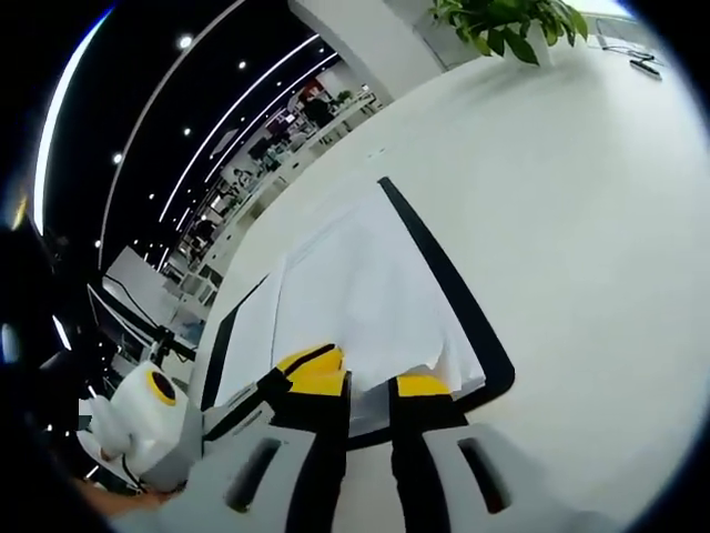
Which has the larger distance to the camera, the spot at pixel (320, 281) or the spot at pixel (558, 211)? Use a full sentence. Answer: Comparing the spot at pixel (558, 211) and the spot at pixel (320, 281), the more distant object is the spot at pixel (320, 281).
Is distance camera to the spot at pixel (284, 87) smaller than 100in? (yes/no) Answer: No
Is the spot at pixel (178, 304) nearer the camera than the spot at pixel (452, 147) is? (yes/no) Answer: No
